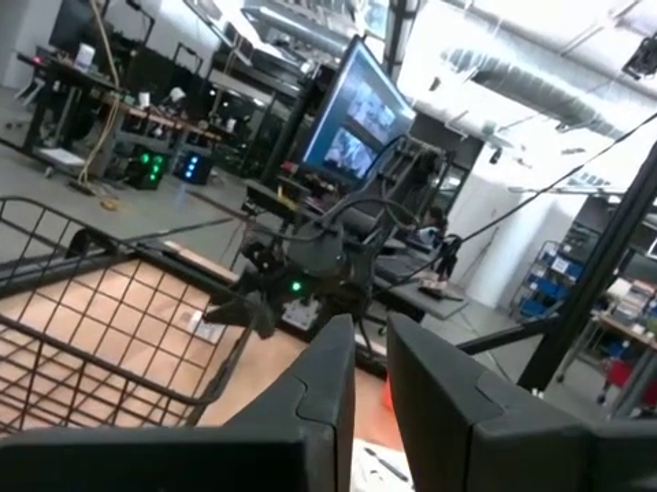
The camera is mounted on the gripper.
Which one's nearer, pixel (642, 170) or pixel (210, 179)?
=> pixel (642, 170)
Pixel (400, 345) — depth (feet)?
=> 0.3
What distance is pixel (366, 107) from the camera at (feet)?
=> 4.9
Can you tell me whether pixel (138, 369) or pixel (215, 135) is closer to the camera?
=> pixel (138, 369)
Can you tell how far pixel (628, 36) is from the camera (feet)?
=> 11.0
